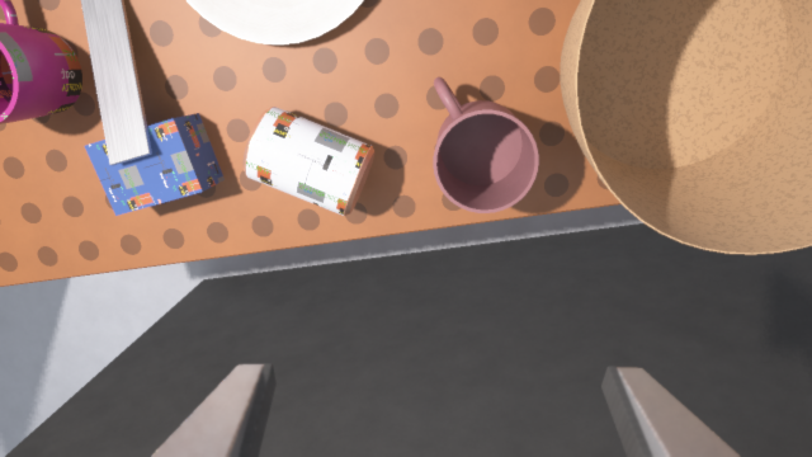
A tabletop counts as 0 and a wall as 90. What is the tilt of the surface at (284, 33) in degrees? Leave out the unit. 23
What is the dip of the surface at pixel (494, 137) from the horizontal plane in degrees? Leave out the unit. 0
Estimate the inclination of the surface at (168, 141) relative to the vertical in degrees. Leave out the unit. 90
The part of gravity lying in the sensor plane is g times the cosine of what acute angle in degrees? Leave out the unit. 72
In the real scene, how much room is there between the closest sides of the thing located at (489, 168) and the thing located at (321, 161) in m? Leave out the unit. 0.060
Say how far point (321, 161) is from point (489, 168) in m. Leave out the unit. 0.172
